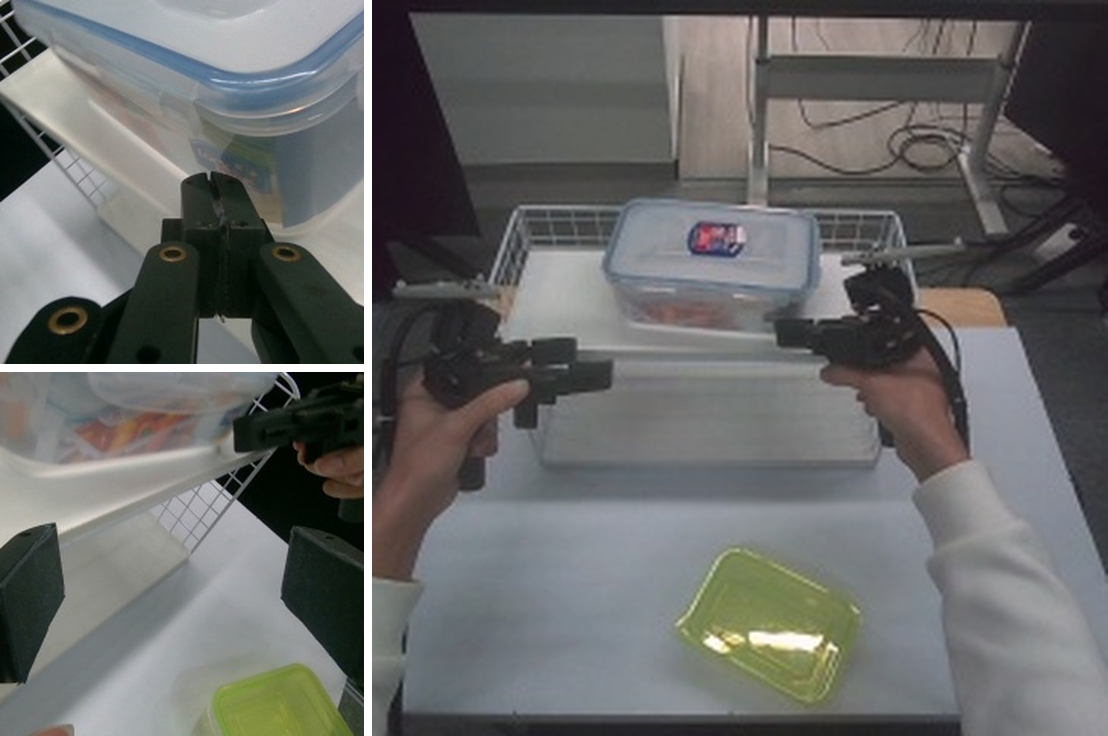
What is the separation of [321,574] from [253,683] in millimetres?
271

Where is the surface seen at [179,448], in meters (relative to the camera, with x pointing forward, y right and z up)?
(0.235, -0.002, 0.075)

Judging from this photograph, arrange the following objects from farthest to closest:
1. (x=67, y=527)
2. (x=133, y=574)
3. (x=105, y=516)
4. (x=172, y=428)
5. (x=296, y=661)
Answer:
(x=296, y=661) → (x=133, y=574) → (x=172, y=428) → (x=105, y=516) → (x=67, y=527)

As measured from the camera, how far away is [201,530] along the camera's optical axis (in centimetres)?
54.3

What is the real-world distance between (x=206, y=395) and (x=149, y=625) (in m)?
0.255

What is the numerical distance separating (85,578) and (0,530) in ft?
0.788

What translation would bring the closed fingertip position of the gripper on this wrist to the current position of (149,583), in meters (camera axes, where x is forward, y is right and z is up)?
(0.289, -0.035, -0.040)

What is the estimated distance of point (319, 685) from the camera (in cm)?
37.2

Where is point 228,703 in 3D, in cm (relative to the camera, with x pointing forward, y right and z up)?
(30.7, 4.2, -13.8)

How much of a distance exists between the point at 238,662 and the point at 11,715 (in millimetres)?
258

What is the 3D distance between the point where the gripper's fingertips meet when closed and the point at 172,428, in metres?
0.127

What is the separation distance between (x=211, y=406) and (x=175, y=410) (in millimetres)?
35

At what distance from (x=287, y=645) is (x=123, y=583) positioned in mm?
249

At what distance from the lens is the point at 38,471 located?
16.0 cm

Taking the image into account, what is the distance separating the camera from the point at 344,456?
0.812ft

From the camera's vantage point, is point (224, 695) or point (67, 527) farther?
point (224, 695)

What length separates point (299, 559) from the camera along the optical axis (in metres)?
0.104

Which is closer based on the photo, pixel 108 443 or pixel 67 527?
pixel 67 527

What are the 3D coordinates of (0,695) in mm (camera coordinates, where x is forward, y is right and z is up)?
(252, -146, -115)

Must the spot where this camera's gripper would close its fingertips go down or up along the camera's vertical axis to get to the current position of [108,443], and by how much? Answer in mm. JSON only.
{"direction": "up", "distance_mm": 56}

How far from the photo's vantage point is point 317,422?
0.234 meters

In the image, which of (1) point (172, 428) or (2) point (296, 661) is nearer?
(1) point (172, 428)

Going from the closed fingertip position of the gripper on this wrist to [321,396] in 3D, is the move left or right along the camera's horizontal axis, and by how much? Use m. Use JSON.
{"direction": "right", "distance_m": 0.114}

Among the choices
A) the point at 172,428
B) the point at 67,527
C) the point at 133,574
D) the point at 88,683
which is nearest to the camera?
the point at 67,527

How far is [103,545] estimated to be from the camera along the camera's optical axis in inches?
15.76

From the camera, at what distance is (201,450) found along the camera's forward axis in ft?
0.834

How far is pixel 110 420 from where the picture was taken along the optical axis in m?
0.167
